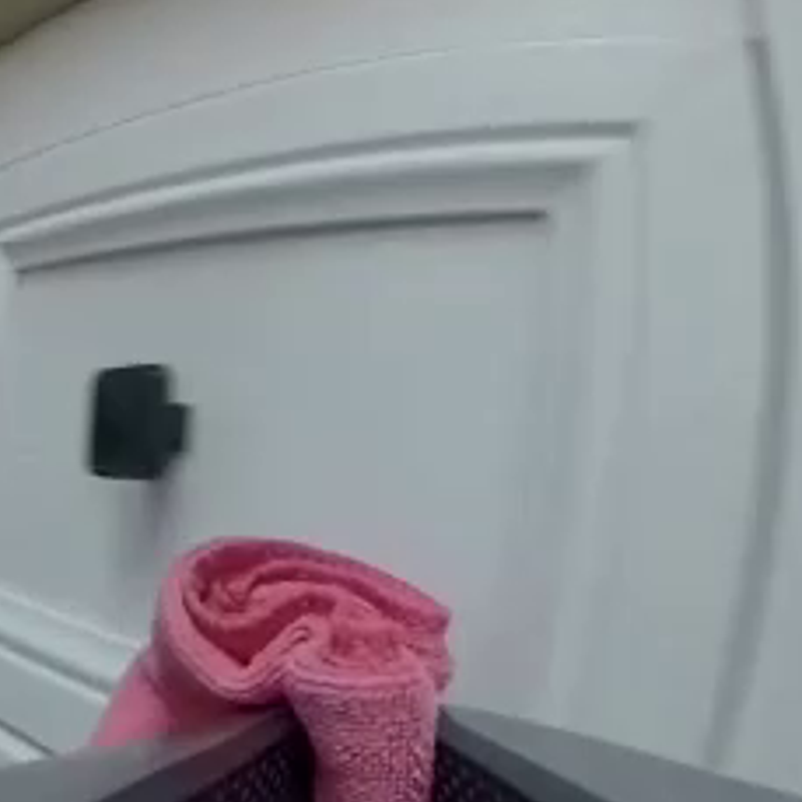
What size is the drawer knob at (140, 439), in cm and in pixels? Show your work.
Real span ≈ 3.0 cm
Edges: (140, 365), (140, 481)
Span in the image = 481 − 365 = 116 px
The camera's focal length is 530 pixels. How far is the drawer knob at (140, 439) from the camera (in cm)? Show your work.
Depth = focal length × real span ÷ span in the image = 530 × 3.0 ÷ 116 = 13.7 cm
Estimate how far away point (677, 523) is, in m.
0.10
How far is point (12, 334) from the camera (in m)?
0.17
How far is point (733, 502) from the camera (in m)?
0.10
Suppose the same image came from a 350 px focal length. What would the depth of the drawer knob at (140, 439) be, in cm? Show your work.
Depth = focal length × real span ÷ span in the image = 350 × 3.0 ÷ 116 = 9.1 cm
